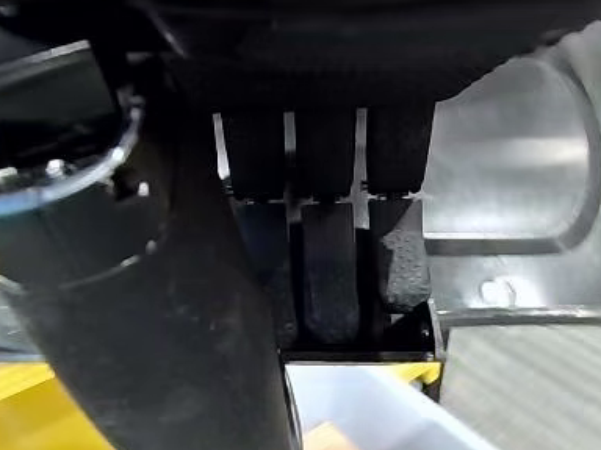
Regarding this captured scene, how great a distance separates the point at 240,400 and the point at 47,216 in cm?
4.4

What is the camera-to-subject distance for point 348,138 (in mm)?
101

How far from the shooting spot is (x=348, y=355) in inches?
3.73

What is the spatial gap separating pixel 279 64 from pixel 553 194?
0.419 feet

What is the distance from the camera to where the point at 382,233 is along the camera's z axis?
10.1 centimetres

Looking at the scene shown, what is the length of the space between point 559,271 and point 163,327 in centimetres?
12.4

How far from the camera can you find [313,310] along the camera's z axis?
9.4 centimetres

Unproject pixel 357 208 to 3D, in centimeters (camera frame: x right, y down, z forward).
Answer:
(1.3, -0.4, 10.7)

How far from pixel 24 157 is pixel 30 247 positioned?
0.042 feet

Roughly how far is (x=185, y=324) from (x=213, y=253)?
0.011m

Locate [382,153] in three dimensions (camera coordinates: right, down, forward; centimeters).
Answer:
(1.7, -1.5, 10.1)

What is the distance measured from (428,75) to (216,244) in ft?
0.124

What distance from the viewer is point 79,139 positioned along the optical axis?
0.061 m

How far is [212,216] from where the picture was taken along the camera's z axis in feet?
0.234

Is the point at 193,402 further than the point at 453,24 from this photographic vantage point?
Yes

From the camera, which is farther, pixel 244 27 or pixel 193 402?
pixel 193 402

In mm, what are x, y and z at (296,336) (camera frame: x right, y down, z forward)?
(-1, 23, 95)

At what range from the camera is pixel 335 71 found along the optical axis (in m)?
0.064

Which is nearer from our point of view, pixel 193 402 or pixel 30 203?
pixel 30 203

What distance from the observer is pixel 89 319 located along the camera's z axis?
2.45 inches

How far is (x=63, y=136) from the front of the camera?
61 millimetres
